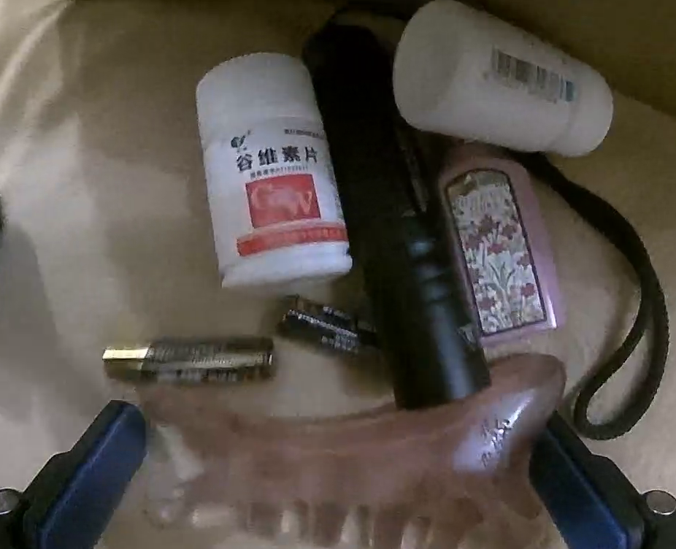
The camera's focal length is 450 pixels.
The black flashlight seen at 394,226 and the red label seen at 270,182 sit about 2.5 cm from each other.
The pink floral bottle seen at 496,248 and the translucent pink comb seen at 372,474 sit about 5.2 cm from each other.
The point at 331,512 and the point at 330,541 sit about 0.8 cm from each other.
The point at 197,391 and the point at 219,361 sit about 0.9 cm from each other.
